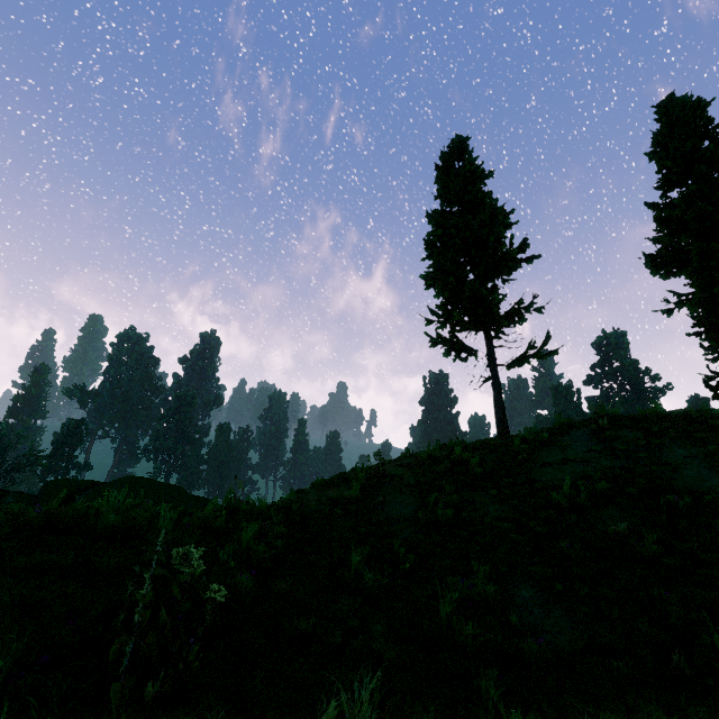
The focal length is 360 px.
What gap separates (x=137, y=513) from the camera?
183 inches

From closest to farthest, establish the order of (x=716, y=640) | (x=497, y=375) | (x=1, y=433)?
(x=716, y=640) < (x=497, y=375) < (x=1, y=433)

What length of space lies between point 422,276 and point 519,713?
15.9m

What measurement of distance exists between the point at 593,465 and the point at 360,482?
5378 mm

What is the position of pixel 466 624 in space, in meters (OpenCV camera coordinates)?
(1.00, 2.46, 3.35)

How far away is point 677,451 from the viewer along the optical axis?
788 centimetres

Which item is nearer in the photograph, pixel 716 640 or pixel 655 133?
pixel 716 640

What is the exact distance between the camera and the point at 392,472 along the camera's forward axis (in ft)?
34.0

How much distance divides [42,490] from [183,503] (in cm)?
356

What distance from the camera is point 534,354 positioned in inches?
552

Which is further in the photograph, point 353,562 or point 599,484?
point 599,484

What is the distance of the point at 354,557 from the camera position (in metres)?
4.46

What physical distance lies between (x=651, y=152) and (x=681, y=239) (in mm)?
5270

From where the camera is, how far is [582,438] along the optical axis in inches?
380

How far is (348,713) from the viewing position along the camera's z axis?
175 centimetres

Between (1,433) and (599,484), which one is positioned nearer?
(599,484)

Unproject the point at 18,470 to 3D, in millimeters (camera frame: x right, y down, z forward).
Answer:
(-64672, 20989, 68188)

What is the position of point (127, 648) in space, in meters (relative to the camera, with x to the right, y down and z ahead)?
(-1.15, 1.43, 1.78)

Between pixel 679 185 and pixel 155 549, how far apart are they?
80.5 ft

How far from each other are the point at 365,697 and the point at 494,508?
244 inches

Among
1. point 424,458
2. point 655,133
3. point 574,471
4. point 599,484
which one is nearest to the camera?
point 599,484

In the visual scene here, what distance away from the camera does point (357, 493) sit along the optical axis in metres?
8.41

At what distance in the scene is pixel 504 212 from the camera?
16.4 m
